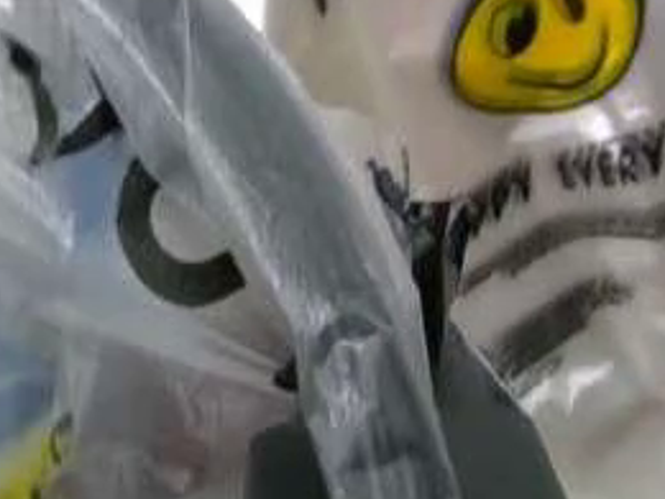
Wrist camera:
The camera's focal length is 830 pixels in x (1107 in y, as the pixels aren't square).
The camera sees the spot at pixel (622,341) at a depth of 0.450 m.
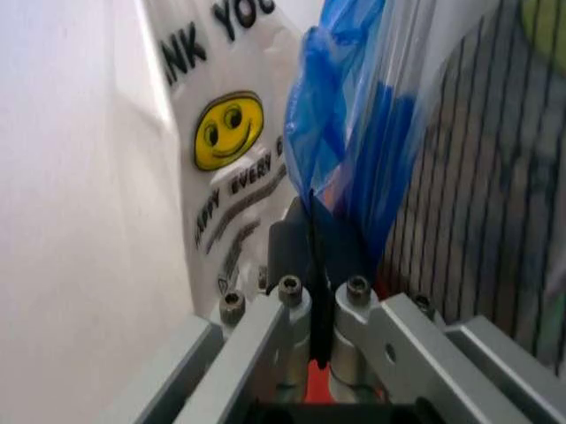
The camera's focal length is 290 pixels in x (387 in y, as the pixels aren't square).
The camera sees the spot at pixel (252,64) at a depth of 0.352 m.
